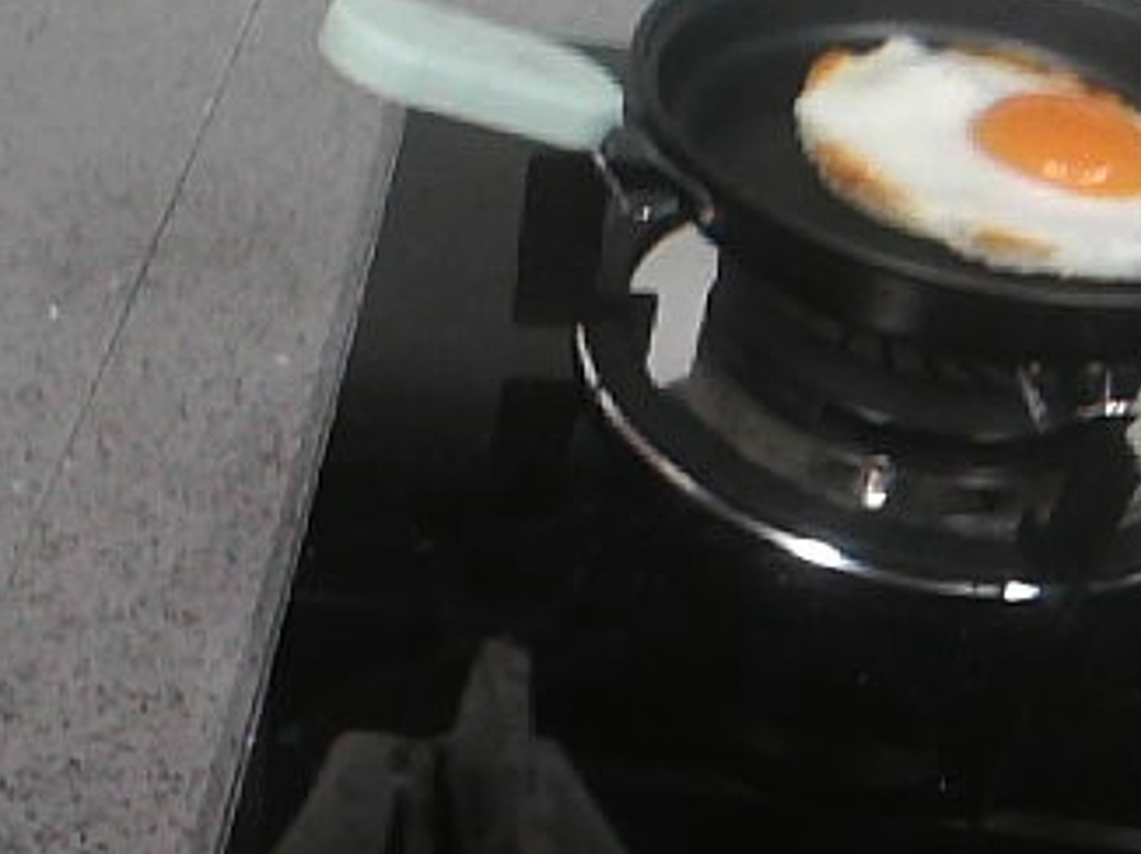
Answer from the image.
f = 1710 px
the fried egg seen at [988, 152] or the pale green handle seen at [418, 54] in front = the pale green handle
